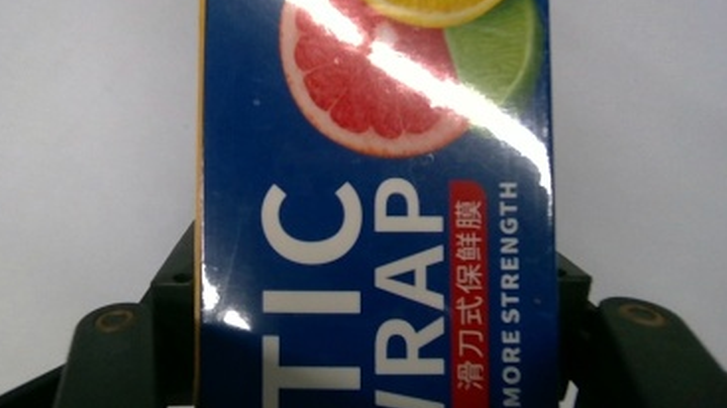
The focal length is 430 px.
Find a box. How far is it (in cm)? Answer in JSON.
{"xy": [377, 167], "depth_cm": 5.7}
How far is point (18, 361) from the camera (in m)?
0.126
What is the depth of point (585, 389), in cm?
6.3
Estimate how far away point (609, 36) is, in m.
0.135
